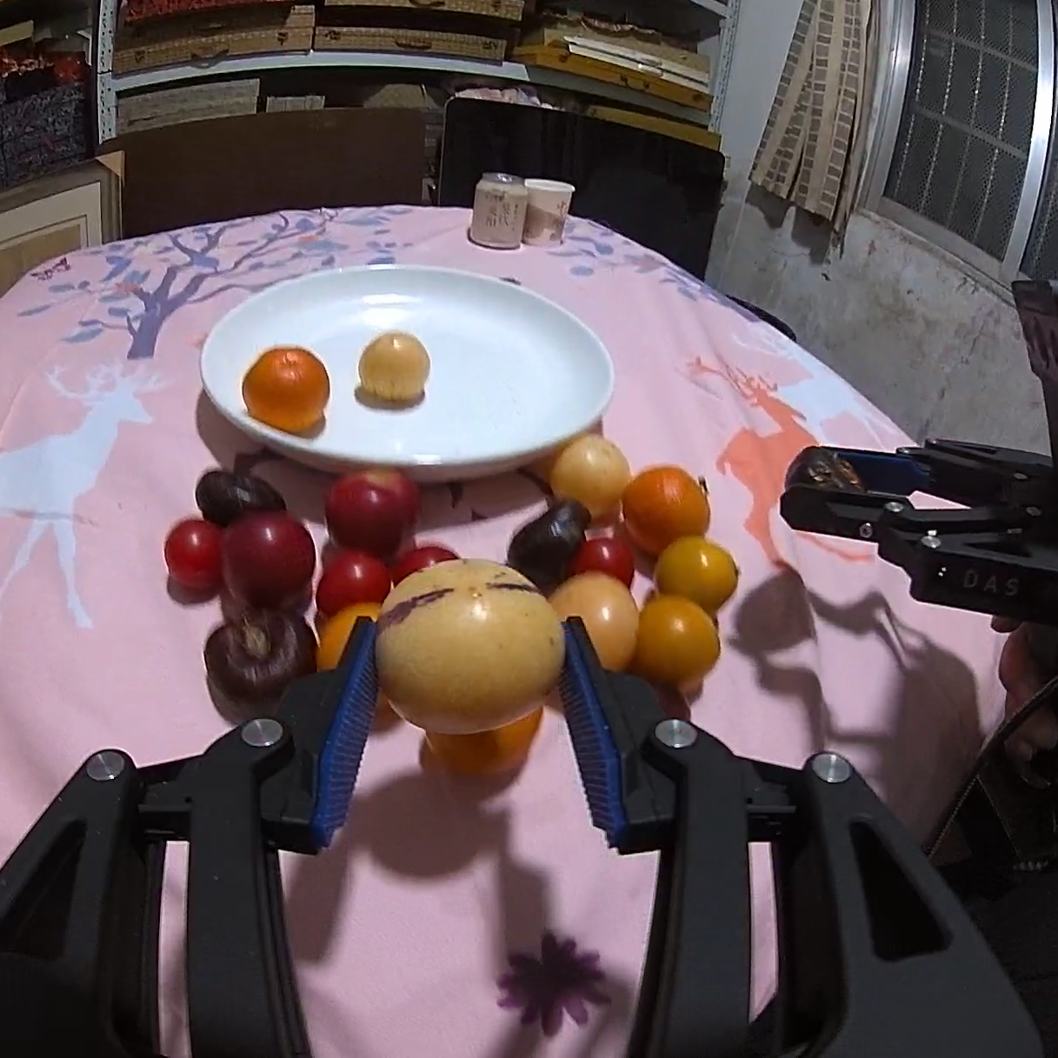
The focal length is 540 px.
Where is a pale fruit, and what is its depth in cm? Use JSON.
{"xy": [395, 368], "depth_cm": 29.8}
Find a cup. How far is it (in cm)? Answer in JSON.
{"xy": [547, 211], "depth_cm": 60.3}
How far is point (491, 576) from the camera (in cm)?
11.5
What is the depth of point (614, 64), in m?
1.16
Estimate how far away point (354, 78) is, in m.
1.11
